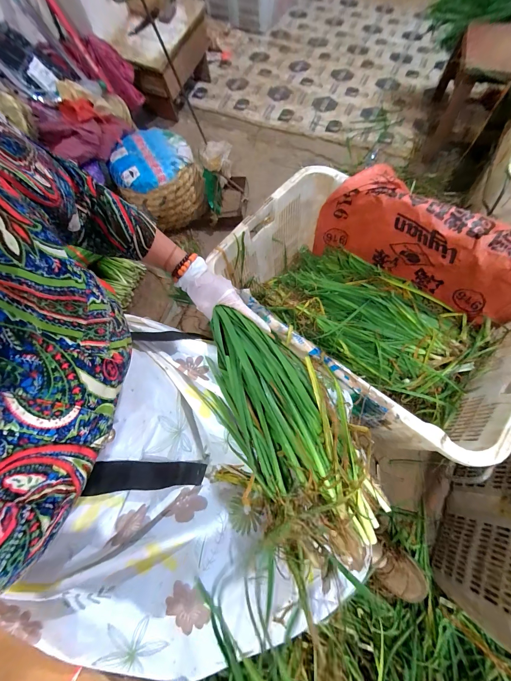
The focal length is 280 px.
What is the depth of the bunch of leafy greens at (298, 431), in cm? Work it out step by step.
Edges: (216, 307), (351, 555)
Real span ≈ 39.0 cm
Span in the image = sqrt((351 - 216)^2 + (555 - 307)^2) = 282 px
Depth = focal length * real span / span in the image = 280 * 39.0 / 282 = 38.7 cm
